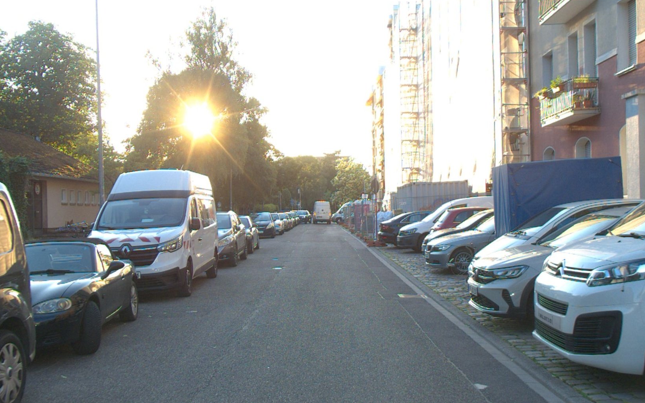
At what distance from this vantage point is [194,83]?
42432 mm

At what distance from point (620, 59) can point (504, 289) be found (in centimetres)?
1377

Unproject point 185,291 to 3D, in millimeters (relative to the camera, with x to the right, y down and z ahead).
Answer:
(-2517, 1577, 11762)

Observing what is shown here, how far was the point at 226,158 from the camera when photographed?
43.7 m

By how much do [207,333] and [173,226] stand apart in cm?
410

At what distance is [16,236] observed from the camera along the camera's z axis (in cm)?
533

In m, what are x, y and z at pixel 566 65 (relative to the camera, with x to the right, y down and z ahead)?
(8.83, -4.68, 23.09)

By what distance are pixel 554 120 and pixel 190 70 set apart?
26.2 meters

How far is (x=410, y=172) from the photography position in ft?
168

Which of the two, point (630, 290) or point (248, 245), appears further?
point (248, 245)

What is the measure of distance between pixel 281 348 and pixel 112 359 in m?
1.83

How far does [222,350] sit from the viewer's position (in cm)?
714

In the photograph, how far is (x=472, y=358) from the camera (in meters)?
6.91

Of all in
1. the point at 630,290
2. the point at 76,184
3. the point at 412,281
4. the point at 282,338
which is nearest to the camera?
the point at 630,290

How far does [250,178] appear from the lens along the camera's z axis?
6247cm

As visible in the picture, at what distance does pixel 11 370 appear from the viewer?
4.86 meters

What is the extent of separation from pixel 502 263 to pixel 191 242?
6.29 m

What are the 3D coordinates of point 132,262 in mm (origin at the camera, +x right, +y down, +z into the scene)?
(-2852, 868, 9598)

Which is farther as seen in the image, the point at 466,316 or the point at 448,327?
the point at 466,316

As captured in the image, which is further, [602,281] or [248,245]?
[248,245]

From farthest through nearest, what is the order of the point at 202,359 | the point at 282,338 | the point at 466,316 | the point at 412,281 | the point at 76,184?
1. the point at 76,184
2. the point at 412,281
3. the point at 466,316
4. the point at 282,338
5. the point at 202,359

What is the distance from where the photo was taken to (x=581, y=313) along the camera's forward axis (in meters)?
5.54

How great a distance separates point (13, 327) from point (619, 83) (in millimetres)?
18423
